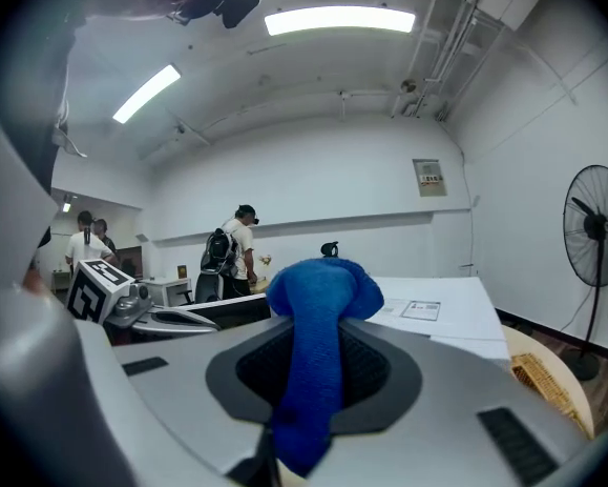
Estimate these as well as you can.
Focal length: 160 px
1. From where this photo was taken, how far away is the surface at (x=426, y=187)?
Roughly 1.68 meters.
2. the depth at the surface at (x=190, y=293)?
Approximately 2.35 meters.
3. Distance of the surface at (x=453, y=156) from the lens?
Close to 1.56 meters.
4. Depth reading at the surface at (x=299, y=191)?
Close to 2.00 meters.
